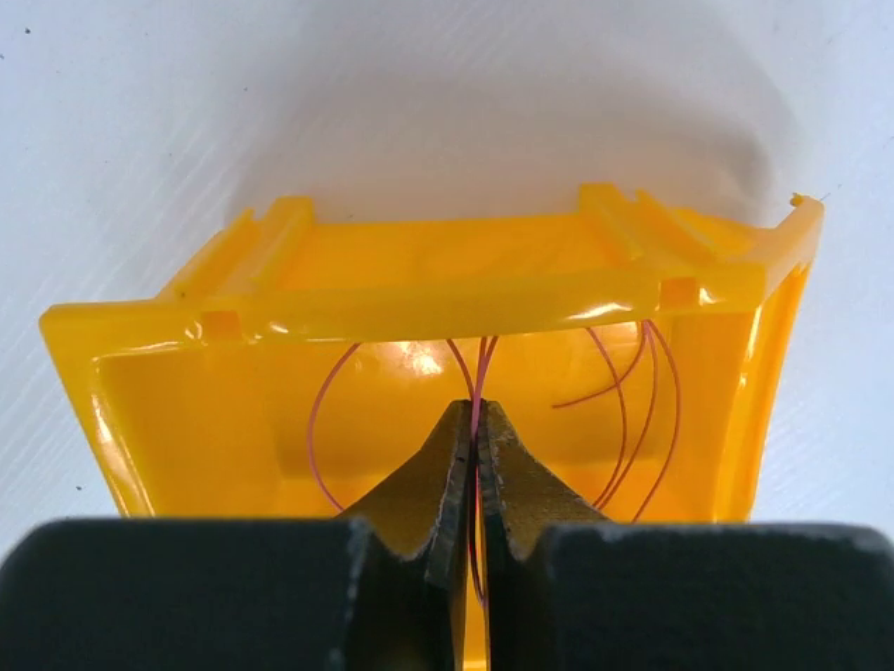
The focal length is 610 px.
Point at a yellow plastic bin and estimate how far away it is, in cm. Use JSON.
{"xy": [194, 367], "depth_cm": 16.5}
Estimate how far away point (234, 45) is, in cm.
16.6
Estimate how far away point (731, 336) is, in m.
0.17
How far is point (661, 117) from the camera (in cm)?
18.0
